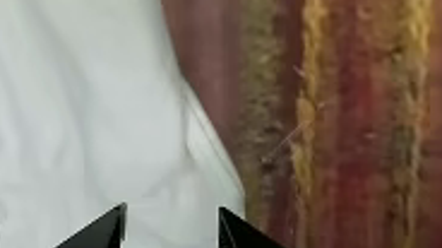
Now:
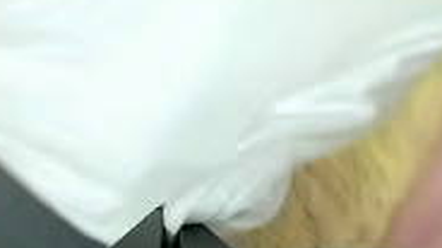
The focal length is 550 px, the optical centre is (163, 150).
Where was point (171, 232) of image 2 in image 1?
moved
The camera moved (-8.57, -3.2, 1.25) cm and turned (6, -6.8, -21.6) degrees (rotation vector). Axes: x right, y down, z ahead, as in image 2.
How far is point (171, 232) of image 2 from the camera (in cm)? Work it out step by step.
Same point in image 1: it moved, so can't triangulate
Depth ≈ 18.1 cm
